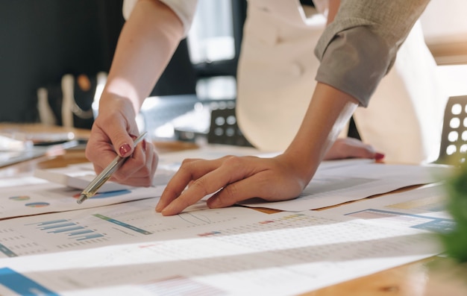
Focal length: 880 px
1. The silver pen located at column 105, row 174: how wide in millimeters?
12
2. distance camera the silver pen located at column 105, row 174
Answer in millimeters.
1034
